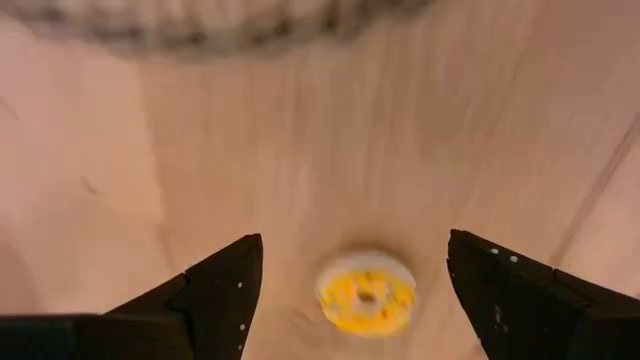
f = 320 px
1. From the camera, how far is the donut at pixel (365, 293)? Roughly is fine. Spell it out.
Seven inches.
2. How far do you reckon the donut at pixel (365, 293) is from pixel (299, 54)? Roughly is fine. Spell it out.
Five inches.
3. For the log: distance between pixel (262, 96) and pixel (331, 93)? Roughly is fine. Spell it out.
One inch.
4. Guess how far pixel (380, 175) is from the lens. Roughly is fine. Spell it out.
Six inches.
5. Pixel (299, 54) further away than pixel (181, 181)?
No.
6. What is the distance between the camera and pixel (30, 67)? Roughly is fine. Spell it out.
Five inches.
